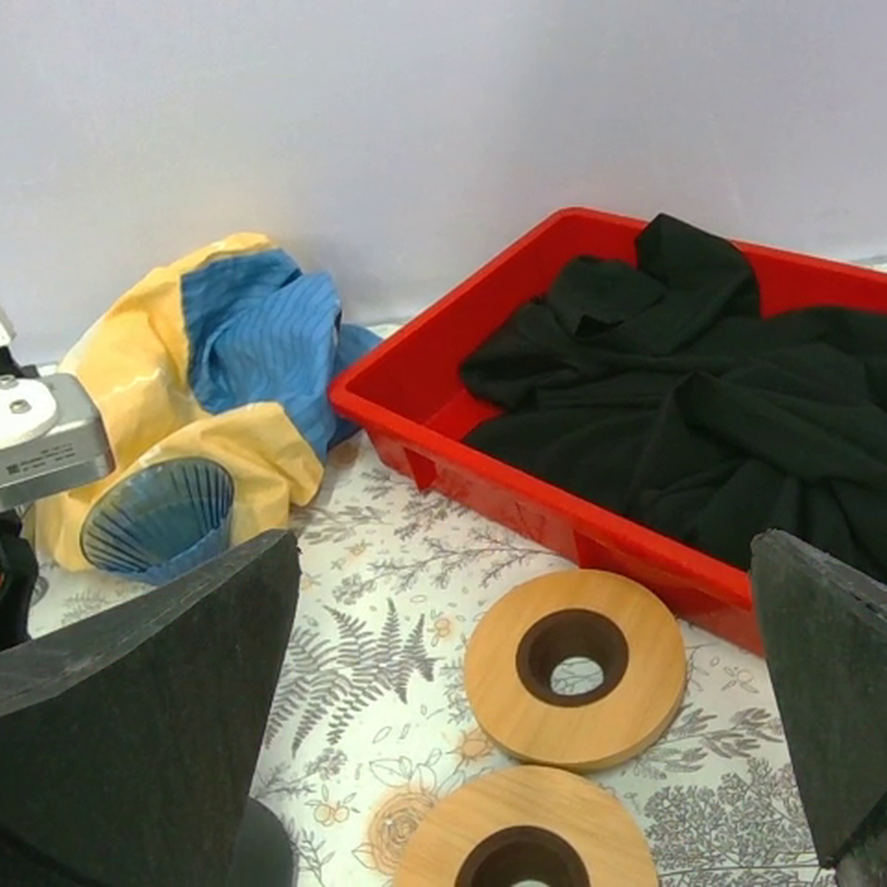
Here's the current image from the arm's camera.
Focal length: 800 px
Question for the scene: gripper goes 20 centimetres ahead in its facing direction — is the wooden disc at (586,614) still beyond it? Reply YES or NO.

NO

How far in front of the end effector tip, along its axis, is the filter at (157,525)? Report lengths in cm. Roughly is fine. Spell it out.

twenty-two centimetres

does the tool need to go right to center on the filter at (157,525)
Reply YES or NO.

NO

